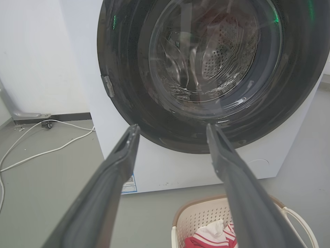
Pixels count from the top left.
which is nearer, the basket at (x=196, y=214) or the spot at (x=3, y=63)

basket at (x=196, y=214)

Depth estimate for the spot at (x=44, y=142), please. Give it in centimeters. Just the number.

100.1

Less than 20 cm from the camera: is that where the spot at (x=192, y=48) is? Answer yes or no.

No.

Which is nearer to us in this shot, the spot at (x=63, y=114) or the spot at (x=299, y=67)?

spot at (x=299, y=67)

